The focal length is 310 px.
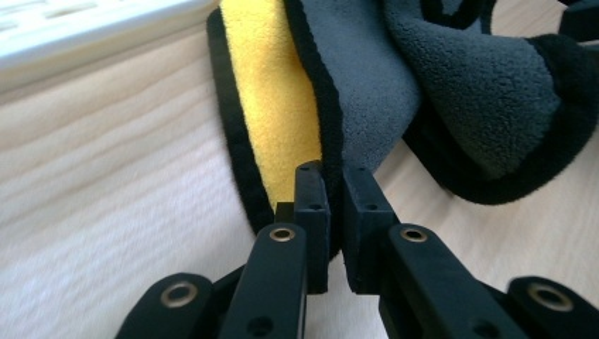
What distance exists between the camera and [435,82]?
11.4cm

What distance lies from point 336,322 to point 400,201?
6.0 cm

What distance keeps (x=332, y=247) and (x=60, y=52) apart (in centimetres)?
13.3

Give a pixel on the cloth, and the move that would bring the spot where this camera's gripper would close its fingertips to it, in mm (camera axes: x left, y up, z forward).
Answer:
(452, 85), offset (-43, 36, -7)

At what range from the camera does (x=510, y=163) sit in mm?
99

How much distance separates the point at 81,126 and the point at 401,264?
12.8cm

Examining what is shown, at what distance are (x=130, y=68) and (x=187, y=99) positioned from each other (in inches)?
1.21

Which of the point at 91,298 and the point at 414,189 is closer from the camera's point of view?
the point at 91,298

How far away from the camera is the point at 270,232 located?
69 mm

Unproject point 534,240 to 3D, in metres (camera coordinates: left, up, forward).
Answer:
(-0.113, -0.034, 0.144)

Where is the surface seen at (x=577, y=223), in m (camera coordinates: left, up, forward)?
(-0.145, -0.029, 0.158)

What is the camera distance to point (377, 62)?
0.401 ft

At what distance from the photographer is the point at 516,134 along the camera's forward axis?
95mm

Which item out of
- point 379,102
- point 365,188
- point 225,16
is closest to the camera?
point 365,188

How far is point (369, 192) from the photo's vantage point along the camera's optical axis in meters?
0.083

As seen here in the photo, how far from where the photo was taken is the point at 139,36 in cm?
14.4

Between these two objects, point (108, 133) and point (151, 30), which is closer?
point (108, 133)

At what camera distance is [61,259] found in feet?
0.313
